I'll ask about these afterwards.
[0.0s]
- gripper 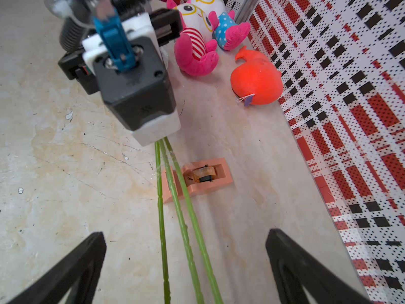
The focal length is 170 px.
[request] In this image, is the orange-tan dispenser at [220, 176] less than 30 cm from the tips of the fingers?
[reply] yes
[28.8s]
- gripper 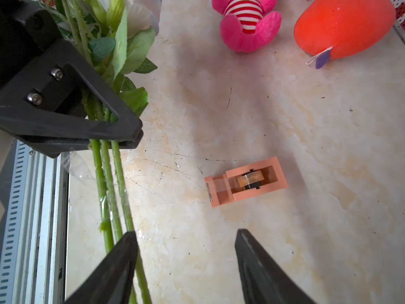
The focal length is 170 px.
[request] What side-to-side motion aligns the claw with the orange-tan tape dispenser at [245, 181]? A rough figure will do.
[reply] 9 cm right
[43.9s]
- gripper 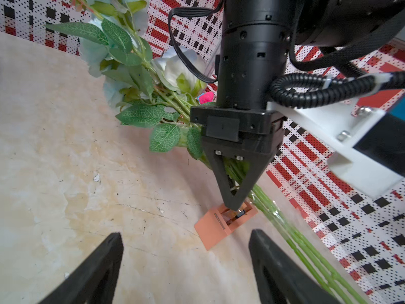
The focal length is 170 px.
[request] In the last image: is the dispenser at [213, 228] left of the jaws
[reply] no
